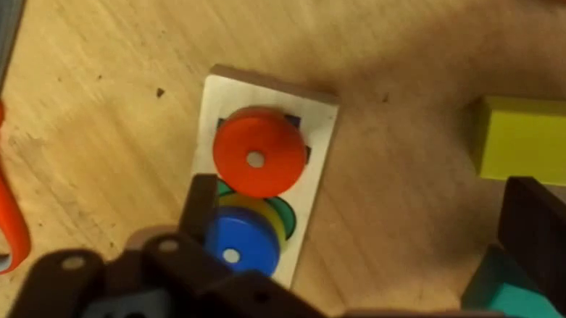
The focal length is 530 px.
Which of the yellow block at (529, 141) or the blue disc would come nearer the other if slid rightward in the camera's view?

the blue disc

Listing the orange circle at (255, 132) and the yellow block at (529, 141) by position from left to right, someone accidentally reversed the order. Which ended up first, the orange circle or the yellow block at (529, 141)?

the yellow block

